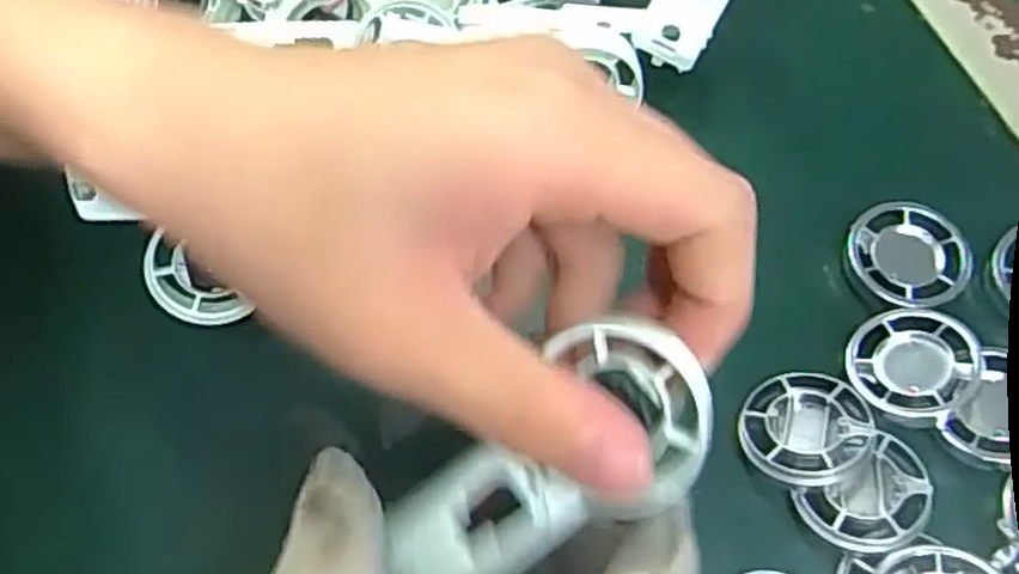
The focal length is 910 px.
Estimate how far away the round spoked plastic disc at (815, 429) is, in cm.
27.8
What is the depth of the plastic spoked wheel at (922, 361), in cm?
28.5
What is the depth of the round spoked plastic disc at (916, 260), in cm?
31.0
